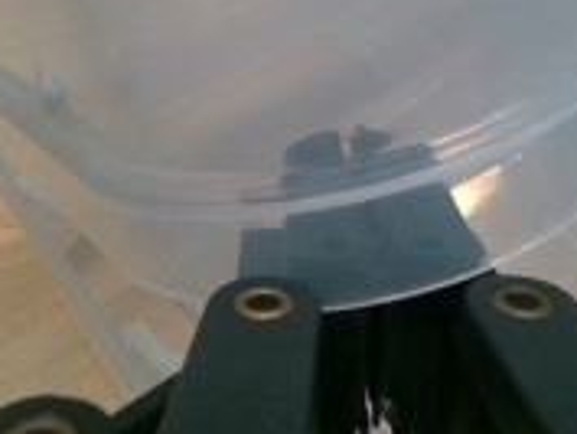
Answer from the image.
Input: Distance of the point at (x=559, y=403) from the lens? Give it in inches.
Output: 2.3 inches
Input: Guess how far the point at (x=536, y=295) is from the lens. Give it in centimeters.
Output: 7.4 centimeters
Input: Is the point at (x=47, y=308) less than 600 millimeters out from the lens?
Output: yes
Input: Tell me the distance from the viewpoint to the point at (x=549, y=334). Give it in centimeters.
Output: 6.8 centimeters
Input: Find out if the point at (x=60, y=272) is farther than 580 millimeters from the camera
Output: no
